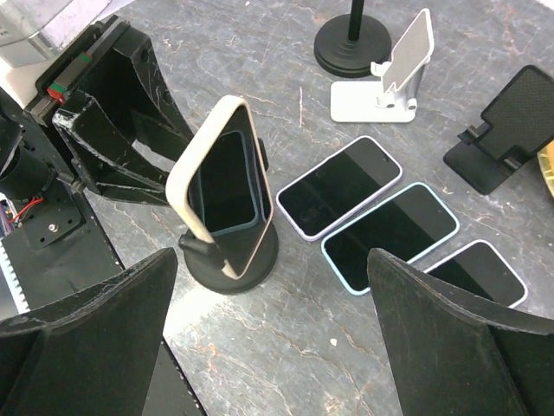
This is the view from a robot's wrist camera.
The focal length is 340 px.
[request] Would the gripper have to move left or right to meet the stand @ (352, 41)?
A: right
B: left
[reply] A: right
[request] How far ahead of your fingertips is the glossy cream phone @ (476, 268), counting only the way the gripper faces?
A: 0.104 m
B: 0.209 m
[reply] A: 0.104 m
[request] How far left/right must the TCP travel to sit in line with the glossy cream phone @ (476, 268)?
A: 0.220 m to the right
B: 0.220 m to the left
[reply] A: 0.220 m to the right
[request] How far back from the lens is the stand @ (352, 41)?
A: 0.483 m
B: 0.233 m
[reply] A: 0.483 m
